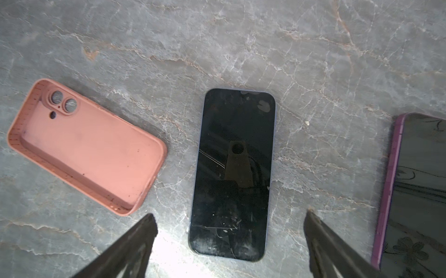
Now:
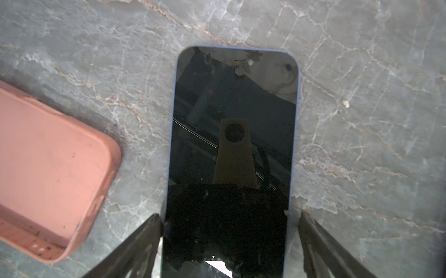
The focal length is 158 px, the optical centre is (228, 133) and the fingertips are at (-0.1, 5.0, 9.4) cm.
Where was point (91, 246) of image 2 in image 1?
[144, 209]
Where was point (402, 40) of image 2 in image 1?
[341, 85]
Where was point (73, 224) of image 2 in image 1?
[135, 194]
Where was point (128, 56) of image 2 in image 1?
[174, 92]
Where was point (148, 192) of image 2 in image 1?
[182, 175]
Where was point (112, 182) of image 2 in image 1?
[161, 168]
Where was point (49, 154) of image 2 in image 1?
[123, 149]
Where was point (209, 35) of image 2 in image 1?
[223, 80]
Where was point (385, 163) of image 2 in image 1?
[333, 161]
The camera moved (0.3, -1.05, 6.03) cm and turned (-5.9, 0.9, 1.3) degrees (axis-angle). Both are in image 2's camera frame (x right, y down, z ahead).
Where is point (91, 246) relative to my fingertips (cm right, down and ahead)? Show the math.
In image 1: (144, 209)
Lens distortion: small
With the camera's turn undone = (144, 209) rotated by (5.9, -0.9, -1.3) degrees = (146, 192)
Shift in x = 146 - 91 = 55 px
Pixels from centre = 146 - 228 = -82 px
Depth = (focal length · move right - pixels from centre · move ahead) / shift = (158 · 0.3 - (-82) · 6.03) / 55 = (47.4 - (-494.46)) / 55 = 541.86 / 55 = 9.9 cm
Right of the camera ≈ -8.7 cm
Down from the camera ≈ 6.6 cm
From the fingertips = (right, down, depth) - fingertips = (-8.7, 6.6, 9.9) - (-0.1, 5.0, 9.4) = (-8.6, 1.6, 0.5) cm
Between the fingers? no
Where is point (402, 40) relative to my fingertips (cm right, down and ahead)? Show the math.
In image 1: (341, 85)
Lens distortion: small
With the camera's turn undone = (341, 85) rotated by (5.9, -0.9, -1.3) degrees = (340, 65)
Shift in x = 340 - 402 = -62 px
Pixels from centre = 340 - 228 = 112 px
Depth = (focal length · move right - pixels from centre · move ahead) / shift = (158 · 0.3 - 112 · 6.03) / (-62) = (47.4 - 675.36) / (-62) = -627.96 / (-62) = 10.1 cm
Right of the camera ≈ 11.2 cm
Down from the camera ≈ -5.6 cm
From the fingertips = (right, down, depth) - fingertips = (11.2, -5.6, 10.1) - (-0.1, 5.0, 9.4) = (11.3, -10.6, 0.7) cm
Between the fingers? no
